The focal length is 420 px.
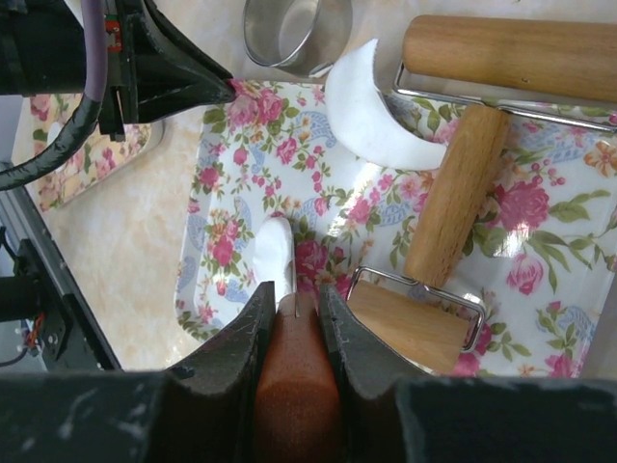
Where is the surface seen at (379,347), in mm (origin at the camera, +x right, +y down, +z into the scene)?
(15, 25, 89)

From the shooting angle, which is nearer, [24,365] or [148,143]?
[148,143]

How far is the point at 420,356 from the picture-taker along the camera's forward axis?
0.207 meters

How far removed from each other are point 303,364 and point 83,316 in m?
0.553

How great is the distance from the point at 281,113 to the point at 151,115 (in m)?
0.097

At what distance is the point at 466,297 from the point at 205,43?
12.09 inches

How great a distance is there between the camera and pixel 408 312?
21.4 cm

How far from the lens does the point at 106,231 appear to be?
489mm

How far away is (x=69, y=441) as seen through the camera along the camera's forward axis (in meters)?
0.031

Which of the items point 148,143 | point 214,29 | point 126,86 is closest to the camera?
point 126,86

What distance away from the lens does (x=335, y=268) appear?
27.8cm

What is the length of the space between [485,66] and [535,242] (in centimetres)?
9.0

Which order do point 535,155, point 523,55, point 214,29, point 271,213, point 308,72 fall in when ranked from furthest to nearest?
1. point 214,29
2. point 271,213
3. point 308,72
4. point 535,155
5. point 523,55

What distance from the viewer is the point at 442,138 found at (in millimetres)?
237

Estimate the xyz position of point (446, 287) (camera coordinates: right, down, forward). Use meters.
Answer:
(0.077, 0.031, 0.229)

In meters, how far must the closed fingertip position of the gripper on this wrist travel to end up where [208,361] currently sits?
0.071

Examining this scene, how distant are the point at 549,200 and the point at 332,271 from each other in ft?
0.443

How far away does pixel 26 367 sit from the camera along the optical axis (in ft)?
2.060

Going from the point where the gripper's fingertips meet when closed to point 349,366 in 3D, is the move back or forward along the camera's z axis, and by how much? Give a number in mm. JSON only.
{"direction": "back", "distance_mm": 73}

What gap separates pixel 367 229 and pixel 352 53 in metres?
0.103

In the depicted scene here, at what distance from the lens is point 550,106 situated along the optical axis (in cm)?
18.8

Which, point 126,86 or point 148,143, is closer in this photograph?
point 126,86

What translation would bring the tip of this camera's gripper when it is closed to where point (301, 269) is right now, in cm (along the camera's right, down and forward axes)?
(-0.3, 0.5, 14.6)

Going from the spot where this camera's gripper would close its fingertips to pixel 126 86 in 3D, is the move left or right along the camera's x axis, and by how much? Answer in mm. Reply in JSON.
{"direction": "left", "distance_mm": 112}

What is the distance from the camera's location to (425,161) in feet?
0.776

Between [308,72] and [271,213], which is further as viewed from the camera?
[271,213]

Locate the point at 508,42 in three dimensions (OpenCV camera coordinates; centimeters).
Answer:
(9.1, -8.6, 18.8)
